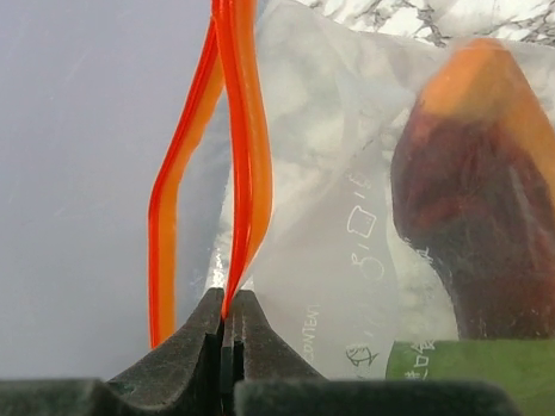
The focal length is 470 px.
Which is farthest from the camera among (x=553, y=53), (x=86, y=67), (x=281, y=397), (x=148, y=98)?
(x=148, y=98)

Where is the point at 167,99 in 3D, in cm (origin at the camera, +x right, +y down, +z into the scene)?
(-15.5, -15.2, 66.4)

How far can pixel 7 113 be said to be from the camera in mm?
548

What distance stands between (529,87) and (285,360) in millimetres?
342

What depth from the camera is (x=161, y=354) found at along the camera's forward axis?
0.09 m

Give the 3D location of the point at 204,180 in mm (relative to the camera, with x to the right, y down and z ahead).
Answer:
(-109, -40, 700)

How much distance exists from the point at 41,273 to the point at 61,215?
79 mm

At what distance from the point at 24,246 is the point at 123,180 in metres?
0.15

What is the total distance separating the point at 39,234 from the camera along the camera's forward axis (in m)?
0.58

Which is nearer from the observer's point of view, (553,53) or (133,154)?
(553,53)

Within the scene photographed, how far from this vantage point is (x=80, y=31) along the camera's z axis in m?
0.59

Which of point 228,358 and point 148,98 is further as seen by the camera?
point 148,98

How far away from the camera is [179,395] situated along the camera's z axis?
0.07 meters

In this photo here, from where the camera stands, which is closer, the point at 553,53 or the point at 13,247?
the point at 553,53

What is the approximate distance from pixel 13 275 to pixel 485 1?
0.58 meters

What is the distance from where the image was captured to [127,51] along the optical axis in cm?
62.7

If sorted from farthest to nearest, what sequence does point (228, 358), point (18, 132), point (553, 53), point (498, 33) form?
point (18, 132), point (498, 33), point (553, 53), point (228, 358)

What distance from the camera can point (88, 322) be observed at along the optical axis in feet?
2.03

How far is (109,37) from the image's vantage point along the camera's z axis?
0.61m

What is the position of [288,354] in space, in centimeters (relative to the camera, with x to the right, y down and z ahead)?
(0.2, 2.9, 9.0)

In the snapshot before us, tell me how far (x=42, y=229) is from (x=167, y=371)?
0.57 m

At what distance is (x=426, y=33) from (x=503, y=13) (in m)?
0.07

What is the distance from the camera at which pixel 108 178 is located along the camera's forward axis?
2.040 feet
